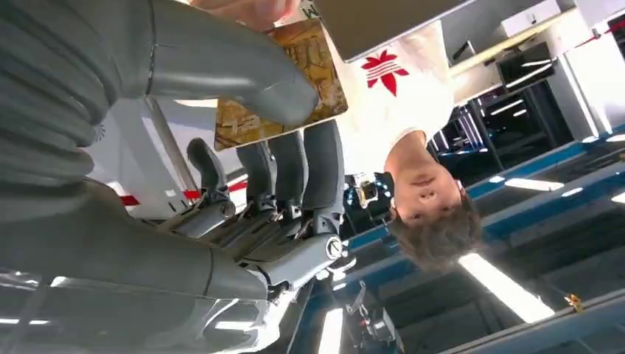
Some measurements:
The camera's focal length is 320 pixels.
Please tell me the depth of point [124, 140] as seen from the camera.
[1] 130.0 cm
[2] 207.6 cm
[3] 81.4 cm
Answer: 1
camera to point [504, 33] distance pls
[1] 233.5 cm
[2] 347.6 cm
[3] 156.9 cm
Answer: 1
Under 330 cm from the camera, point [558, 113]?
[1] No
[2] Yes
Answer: 1
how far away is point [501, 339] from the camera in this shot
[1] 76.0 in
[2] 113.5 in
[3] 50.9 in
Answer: 1
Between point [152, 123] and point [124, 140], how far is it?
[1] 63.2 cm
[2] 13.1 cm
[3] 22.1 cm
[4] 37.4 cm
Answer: 1
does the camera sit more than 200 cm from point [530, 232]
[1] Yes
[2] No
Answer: 1
